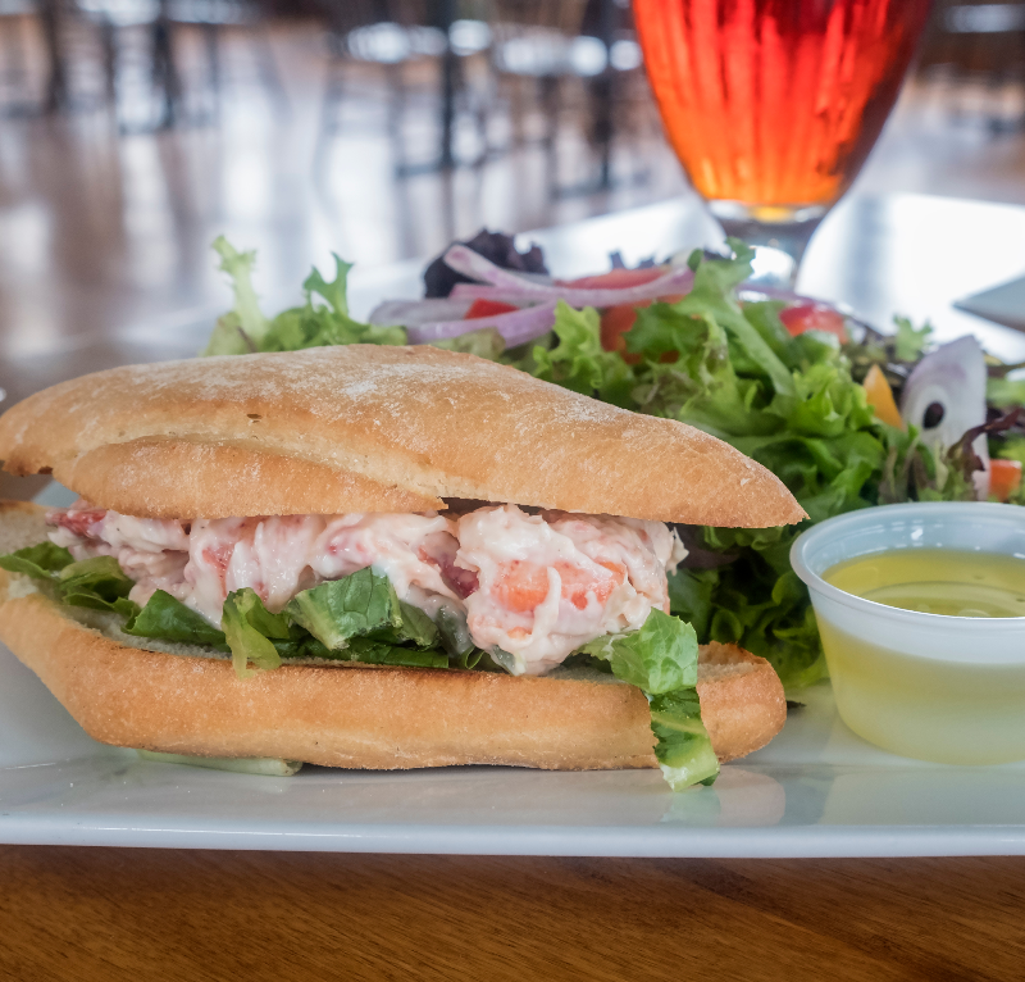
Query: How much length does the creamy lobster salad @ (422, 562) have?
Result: 0.110 meters
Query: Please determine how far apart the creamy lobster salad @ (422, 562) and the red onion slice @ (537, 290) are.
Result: 0.125 meters
